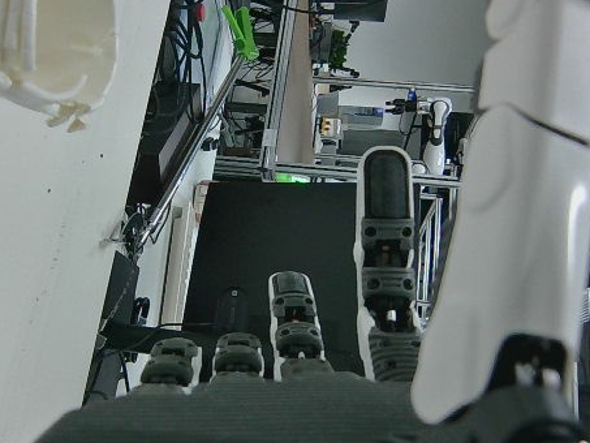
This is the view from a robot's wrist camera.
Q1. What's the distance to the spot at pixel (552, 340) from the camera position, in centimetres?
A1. The camera is 7.2 centimetres from the spot at pixel (552, 340).

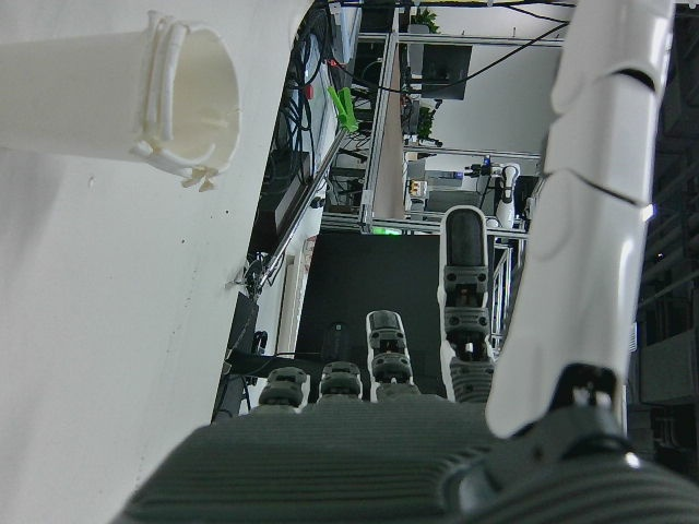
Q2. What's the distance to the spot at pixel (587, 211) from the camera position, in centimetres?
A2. The camera is 7.7 centimetres from the spot at pixel (587, 211).

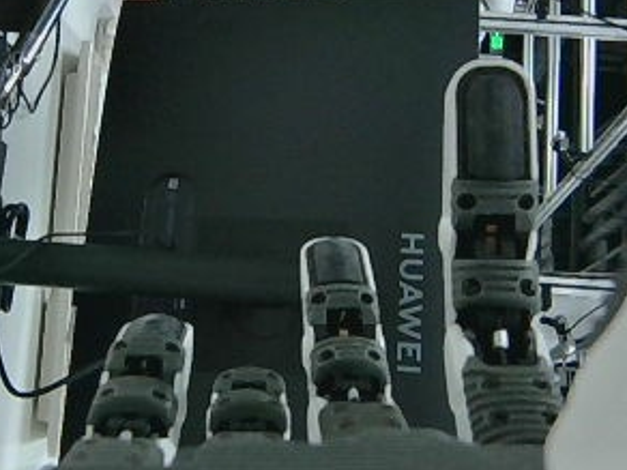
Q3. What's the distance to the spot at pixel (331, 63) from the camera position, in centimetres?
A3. The camera is 78.0 centimetres from the spot at pixel (331, 63).

